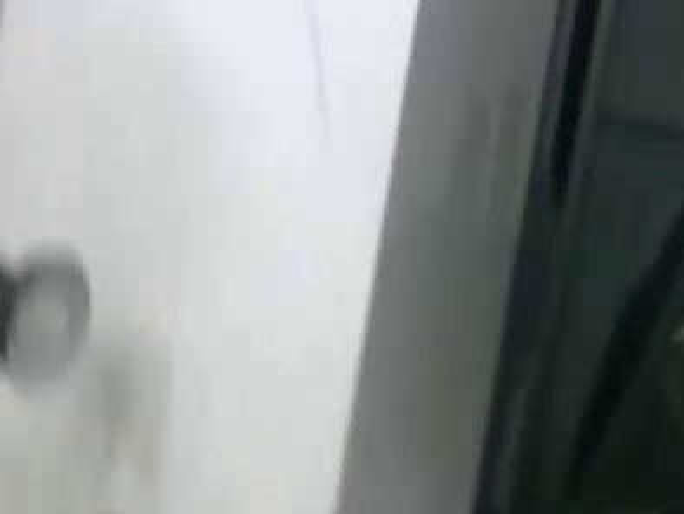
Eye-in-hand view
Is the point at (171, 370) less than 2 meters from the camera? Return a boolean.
true

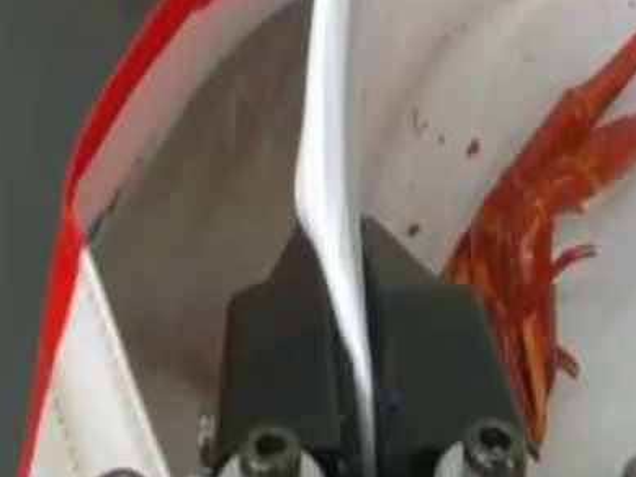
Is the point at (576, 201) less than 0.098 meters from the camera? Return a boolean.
false

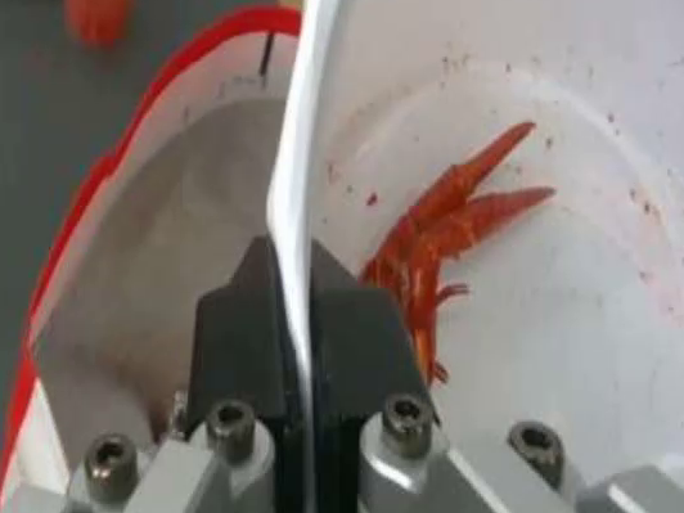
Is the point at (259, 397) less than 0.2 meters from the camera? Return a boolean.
true

